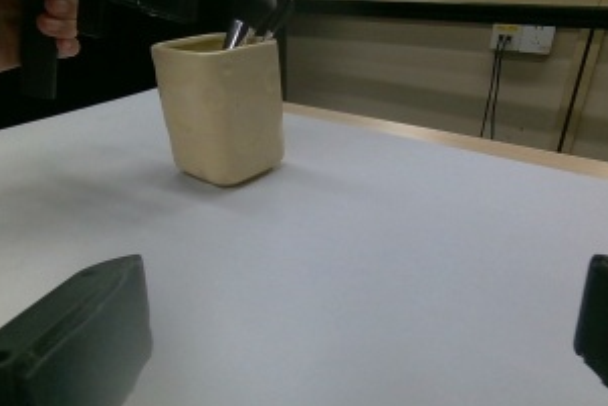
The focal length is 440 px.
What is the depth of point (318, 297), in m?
0.250
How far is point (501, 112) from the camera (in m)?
1.415
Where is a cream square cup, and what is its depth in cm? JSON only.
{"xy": [217, 83], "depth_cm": 32.1}
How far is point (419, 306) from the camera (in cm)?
24.1
